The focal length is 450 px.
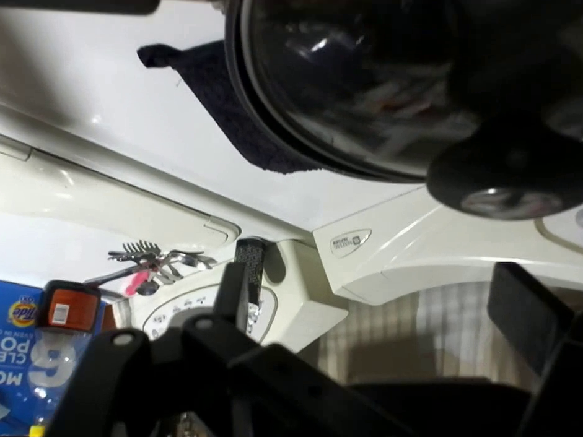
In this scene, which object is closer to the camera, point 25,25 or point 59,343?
point 25,25

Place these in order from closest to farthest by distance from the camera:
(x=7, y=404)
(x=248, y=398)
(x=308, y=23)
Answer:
(x=248, y=398), (x=308, y=23), (x=7, y=404)

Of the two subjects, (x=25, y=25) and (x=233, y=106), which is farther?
(x=233, y=106)

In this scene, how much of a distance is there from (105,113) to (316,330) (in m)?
0.42

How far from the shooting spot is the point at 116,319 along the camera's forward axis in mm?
929

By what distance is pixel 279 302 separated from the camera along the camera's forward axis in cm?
63.8

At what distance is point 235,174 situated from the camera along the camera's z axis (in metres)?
0.47

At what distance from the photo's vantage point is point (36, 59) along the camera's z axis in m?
0.32

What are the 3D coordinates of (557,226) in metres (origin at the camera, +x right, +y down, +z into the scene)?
(0.235, 0.007, 0.404)

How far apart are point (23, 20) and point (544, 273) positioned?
0.47 m

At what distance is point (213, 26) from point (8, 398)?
28.70 inches

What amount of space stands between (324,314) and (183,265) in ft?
0.77

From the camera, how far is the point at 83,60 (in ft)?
1.07

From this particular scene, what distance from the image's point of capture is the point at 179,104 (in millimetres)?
368

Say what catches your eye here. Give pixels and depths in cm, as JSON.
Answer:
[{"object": "black knob", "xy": [515, 168], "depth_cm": 14.5}, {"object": "bottle", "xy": [56, 360], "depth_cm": 79.8}]

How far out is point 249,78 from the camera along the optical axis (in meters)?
0.17

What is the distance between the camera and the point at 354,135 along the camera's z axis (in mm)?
194

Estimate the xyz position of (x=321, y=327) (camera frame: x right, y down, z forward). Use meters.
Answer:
(0.043, 0.158, 0.657)
